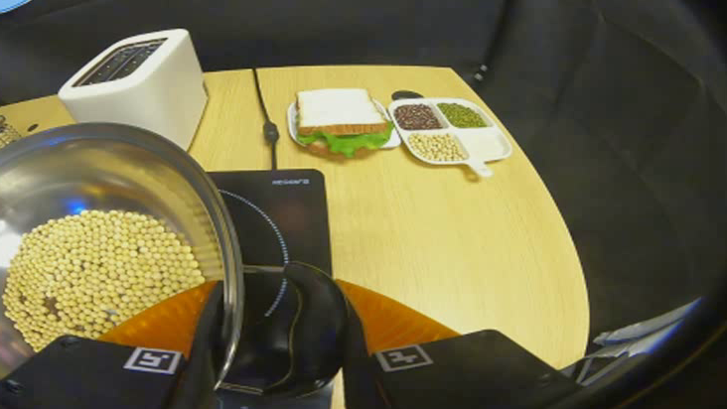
<question>Which is the closer of the two, the point at [471, 169] or the point at [434, 312]?</question>
<answer>the point at [434, 312]</answer>
<question>How far away from the viewer does the point at [479, 61] sit?</question>
<answer>28.4 inches</answer>
<question>How far into the scene is the point at [406, 124], counting from the camera?</question>
<answer>16.7 inches</answer>
